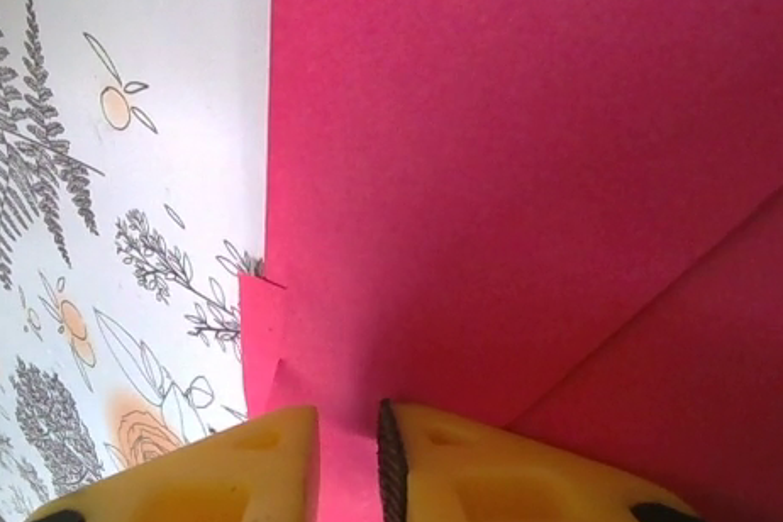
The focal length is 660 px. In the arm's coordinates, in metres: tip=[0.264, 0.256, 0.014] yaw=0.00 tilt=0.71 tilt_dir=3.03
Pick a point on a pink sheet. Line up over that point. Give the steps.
Pink sheet: at (582, 11)
Spot straight below the gripper: (368, 421)
Gap right in the image: about 0.025 m
Gap up in the image: about 0.059 m
Image right, in the arm's axes = (cos(yaw), sin(yaw)) = (cos(0.00), sin(0.00)) = (1.000, 0.000)
Image up, in the arm's axes = (-sin(yaw), cos(yaw)) = (0.000, 1.000)
Move = gap right * image right + gap up * image up = 0.025 * (1.000, 0.000) + 0.059 * (0.000, 1.000) = (0.025, 0.059) m
Goal = tip + move = (0.264, 0.256) + (0.025, 0.059) = (0.289, 0.315) m
Distance to move = sqrt(0.025^2 + 0.059^2) = 0.064 m
Lined up already (within 0.02 m)? 0.064 >= 0.02, so no
